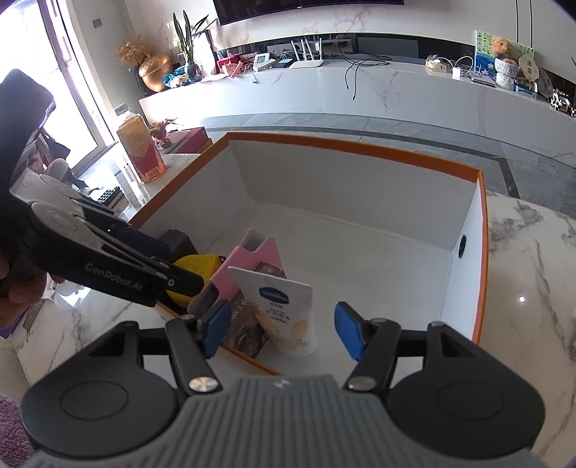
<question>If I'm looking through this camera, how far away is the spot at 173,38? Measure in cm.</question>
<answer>Maybe 168.7 cm.</answer>
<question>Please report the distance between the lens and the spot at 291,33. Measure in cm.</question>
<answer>Roughly 140.3 cm.</answer>
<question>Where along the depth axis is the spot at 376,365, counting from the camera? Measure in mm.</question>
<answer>Around 64 mm.</answer>
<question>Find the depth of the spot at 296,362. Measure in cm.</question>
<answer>It's 22.9 cm away.</answer>
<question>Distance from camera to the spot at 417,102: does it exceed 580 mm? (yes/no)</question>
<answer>Yes</answer>
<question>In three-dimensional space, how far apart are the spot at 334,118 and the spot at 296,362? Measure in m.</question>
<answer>Roughly 1.532 m in a straight line.</answer>
